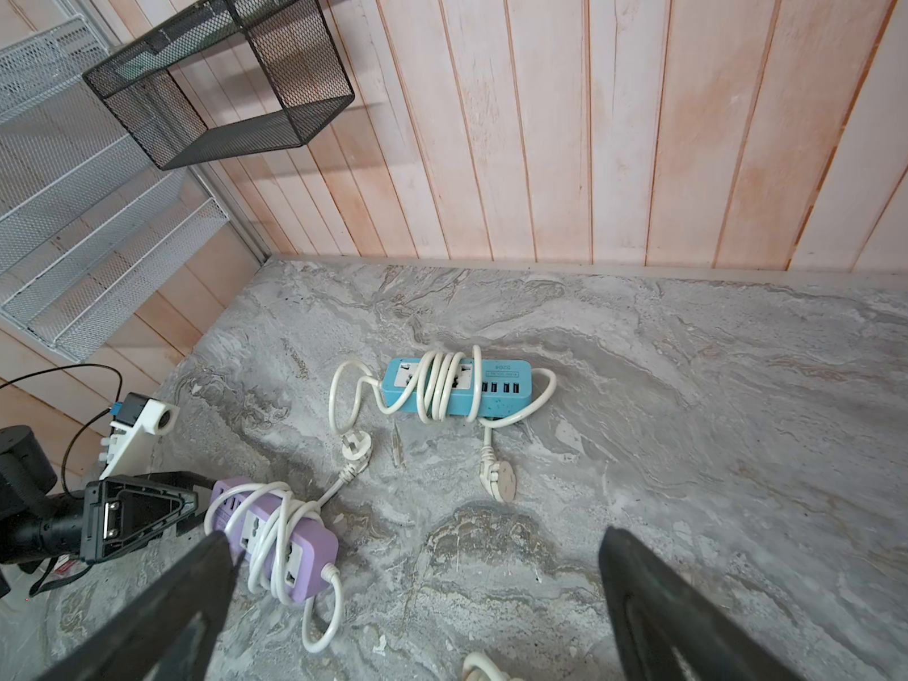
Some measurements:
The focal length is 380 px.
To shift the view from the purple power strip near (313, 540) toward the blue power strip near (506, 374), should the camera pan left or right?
right
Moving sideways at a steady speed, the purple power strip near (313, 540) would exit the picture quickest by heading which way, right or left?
left
